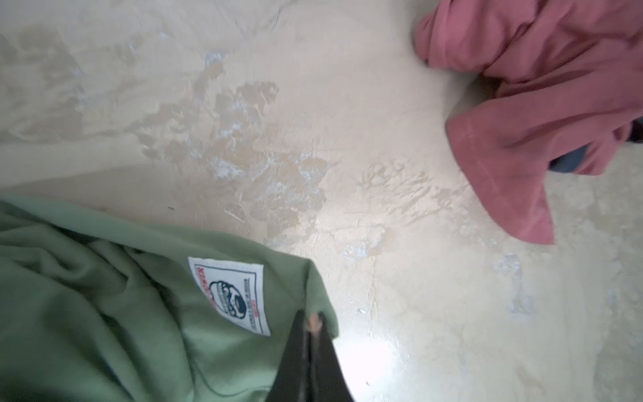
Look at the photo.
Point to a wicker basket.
Not visible.
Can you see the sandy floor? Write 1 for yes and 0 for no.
1
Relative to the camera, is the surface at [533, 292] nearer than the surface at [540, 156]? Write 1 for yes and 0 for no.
0
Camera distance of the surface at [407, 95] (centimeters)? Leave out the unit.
23.7
